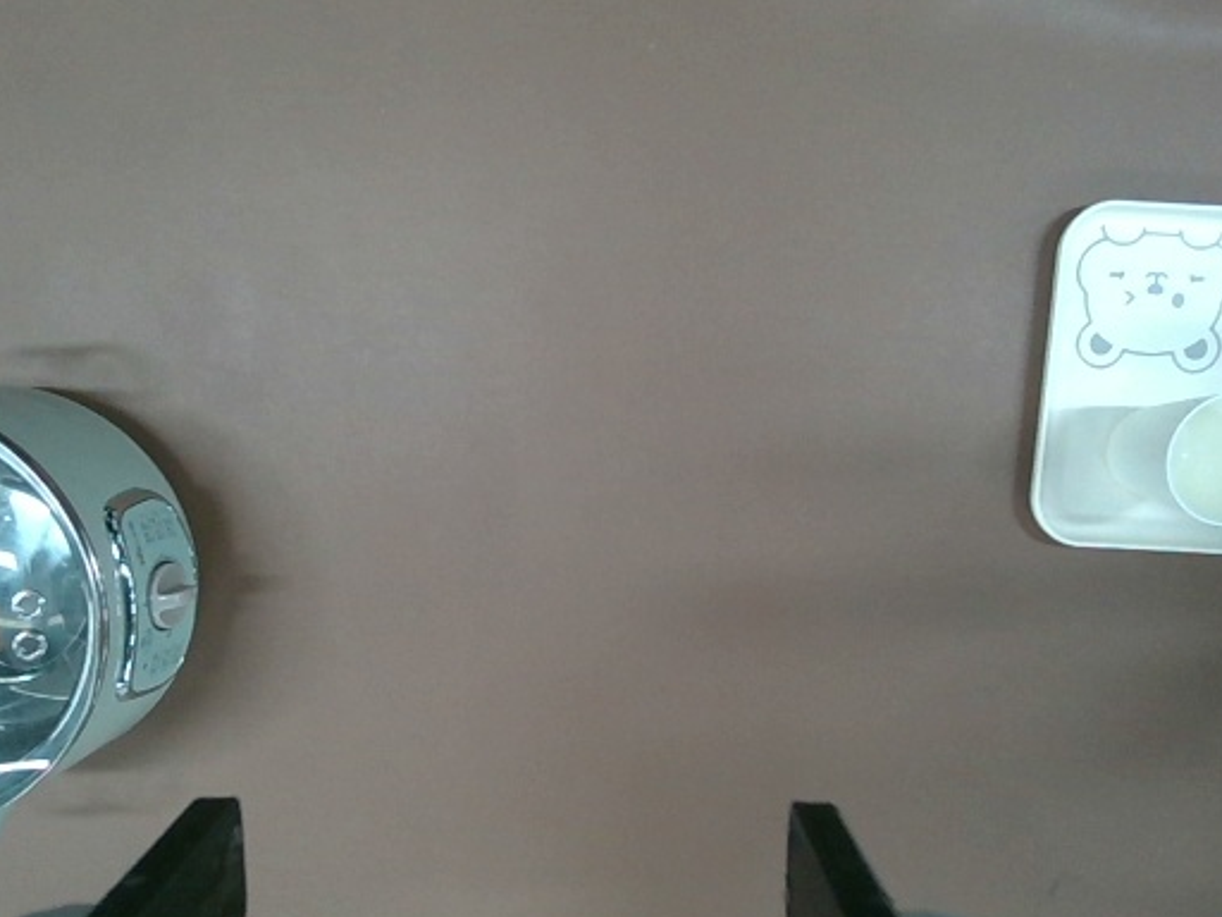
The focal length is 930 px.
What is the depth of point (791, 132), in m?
0.589
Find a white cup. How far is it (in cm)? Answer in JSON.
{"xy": [1220, 457], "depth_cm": 52.3}
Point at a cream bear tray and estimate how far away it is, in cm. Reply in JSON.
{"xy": [1182, 302], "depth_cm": 59.3}
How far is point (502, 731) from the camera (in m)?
0.636
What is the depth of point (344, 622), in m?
0.630
